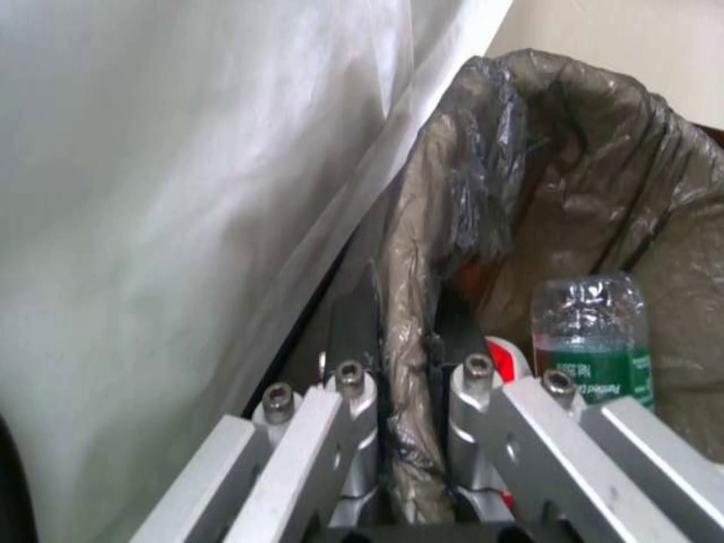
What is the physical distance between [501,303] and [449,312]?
0.133 m

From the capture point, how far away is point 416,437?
0.099m

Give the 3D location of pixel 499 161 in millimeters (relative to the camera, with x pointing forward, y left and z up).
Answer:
(144, -55, 33)

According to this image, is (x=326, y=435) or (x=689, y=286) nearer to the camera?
(x=326, y=435)

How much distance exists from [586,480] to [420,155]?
8.9 centimetres

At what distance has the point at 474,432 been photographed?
9.7cm

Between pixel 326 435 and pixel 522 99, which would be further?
pixel 522 99

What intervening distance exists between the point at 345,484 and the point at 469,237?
0.077m

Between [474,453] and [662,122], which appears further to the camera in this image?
[662,122]

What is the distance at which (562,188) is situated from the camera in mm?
203

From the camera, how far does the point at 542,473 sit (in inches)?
2.90

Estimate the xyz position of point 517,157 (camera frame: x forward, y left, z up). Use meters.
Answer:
(0.148, -0.064, 0.035)

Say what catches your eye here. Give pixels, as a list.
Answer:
- green bottle (592, 355)

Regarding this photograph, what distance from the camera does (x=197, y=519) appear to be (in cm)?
6.6

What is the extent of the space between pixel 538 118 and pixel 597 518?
5.71 inches

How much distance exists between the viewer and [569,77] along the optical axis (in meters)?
0.161

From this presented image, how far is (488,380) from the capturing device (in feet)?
0.320

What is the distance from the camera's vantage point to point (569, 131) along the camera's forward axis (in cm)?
18.3
